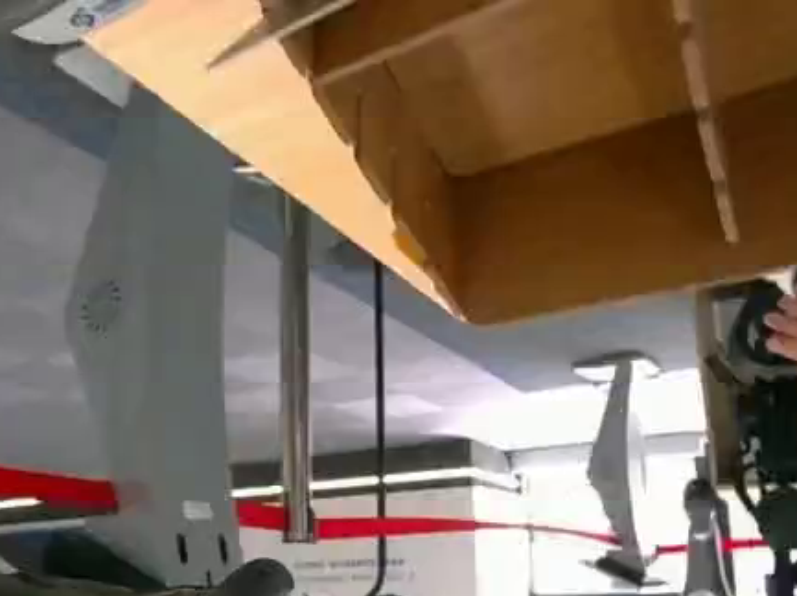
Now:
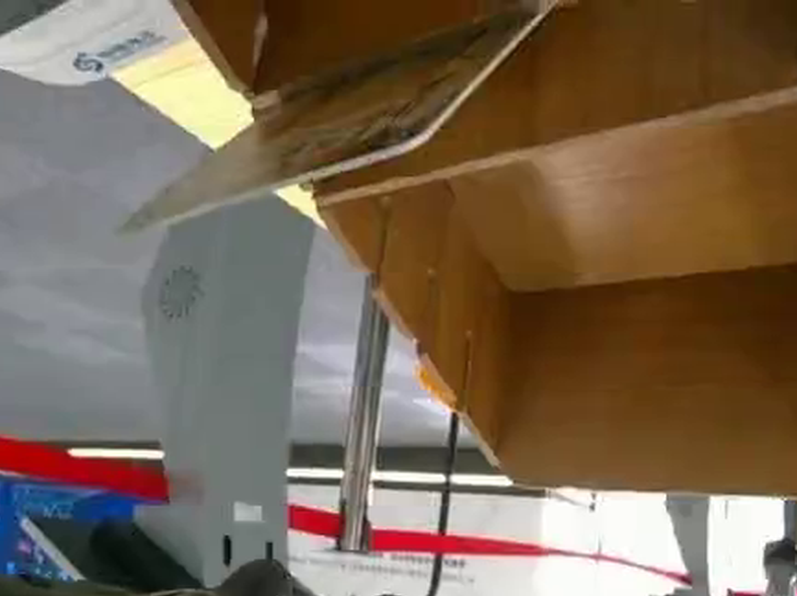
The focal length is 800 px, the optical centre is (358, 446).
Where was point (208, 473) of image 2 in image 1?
[153, 480]
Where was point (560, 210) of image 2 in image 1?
[487, 92]
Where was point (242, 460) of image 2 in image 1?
[185, 463]
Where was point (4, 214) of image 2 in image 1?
out of view
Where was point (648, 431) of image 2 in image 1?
[577, 261]
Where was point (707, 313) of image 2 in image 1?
[609, 164]
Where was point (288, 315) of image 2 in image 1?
[210, 317]
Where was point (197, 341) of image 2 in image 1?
[126, 350]
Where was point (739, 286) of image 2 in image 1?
[630, 139]
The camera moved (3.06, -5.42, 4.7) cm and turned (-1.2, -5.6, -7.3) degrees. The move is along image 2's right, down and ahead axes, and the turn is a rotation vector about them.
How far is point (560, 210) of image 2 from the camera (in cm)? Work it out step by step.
In image 1: (487, 92)
Lens distortion: small
Without the rotation = (487, 92) rotated by (1.2, 5.6, 7.3) degrees = (617, 88)
Disparity in y = 88 - 210 = -122 px
Pixels from centre = 88 - 446 = -358 px
Depth = (focal length × move down - pixels from centre × move ahead) / disparity = (800 × (-5.42) - (-358) × 4.7) / (-122) = (-4336 - (-1682.6)) / (-122) = -2653.4 / (-122) = 21.7 cm
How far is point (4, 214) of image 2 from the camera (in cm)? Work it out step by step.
In image 1: out of view, so can't triangulate
Depth by eye ≈ 235.7 cm
